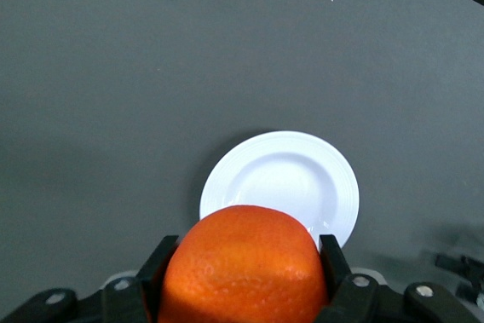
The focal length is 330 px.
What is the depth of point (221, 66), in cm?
42.3
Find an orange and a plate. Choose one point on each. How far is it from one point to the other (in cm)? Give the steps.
Orange: pixel (244, 272), depth: about 11.4 cm
Plate: pixel (282, 184), depth: about 45.8 cm
Difference in the image plane: about 3.0 cm
Depth difference = 45.8 - 11.4 = 34.4 cm
Straight-line distance = sqrt(difference in the image plane^2 + depth difference^2) = sqrt(3.0^2 + 34.4^2) = 34.5 cm
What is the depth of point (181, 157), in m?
0.444
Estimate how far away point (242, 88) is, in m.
0.434
